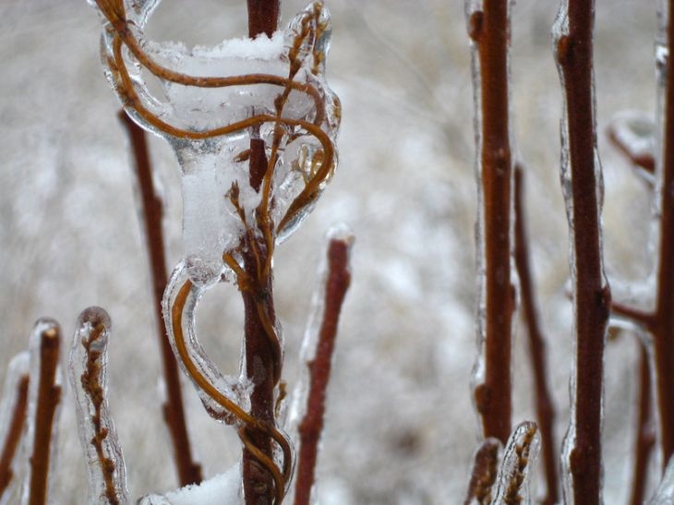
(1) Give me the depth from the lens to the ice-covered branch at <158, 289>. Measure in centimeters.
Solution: 33.8 centimetres
